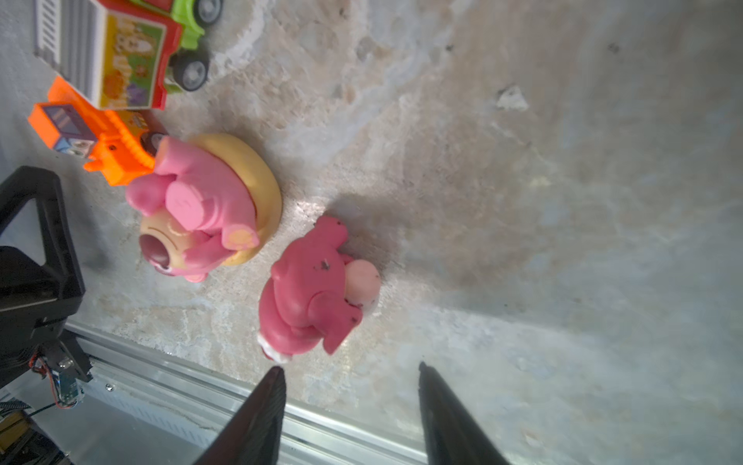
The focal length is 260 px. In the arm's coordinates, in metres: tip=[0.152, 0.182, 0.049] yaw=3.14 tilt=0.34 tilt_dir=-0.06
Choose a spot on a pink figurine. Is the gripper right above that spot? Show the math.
Pink figurine: at (194, 204)
Where the gripper would land: (375, 307)
Gap right in the image: about -0.058 m
Gap up in the image: about 0.055 m
Image right, in the arm's axes = (cos(yaw), sin(yaw)) = (cos(3.14), sin(3.14)) = (-1.000, 0.002)
Image up, in the arm's axes = (-sin(yaw), cos(yaw)) = (-0.002, -1.000)
Move = gap right * image right + gap up * image up = -0.058 * (-1.000, 0.002) + 0.055 * (-0.002, -1.000) = (0.058, -0.055) m
New position = tip + move = (0.152, 0.182) + (0.058, -0.055) = (0.210, 0.127) m
Length of the move = sqrt(0.058^2 + (-0.055)^2) = 0.080 m
Lined up (within 0.02 m)? 0.080 >= 0.02, so no
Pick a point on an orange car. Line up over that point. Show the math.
Orange car: at (109, 136)
Where the gripper would land: (375, 307)
Gap right in the image: about -0.111 m
Gap up in the image: about 0.073 m
Image right, in the arm's axes = (cos(yaw), sin(yaw)) = (cos(3.14), sin(3.14)) = (-1.000, 0.002)
Image up, in the arm's axes = (-sin(yaw), cos(yaw)) = (-0.002, -1.000)
Move = gap right * image right + gap up * image up = -0.111 * (-1.000, 0.002) + 0.073 * (-0.002, -1.000) = (0.111, -0.073) m
New position = tip + move = (0.152, 0.182) + (0.111, -0.073) = (0.263, 0.109) m
Length of the move = sqrt(0.111^2 + (-0.073)^2) = 0.133 m
Lined up already (within 0.02 m)? 0.133 >= 0.02, so no
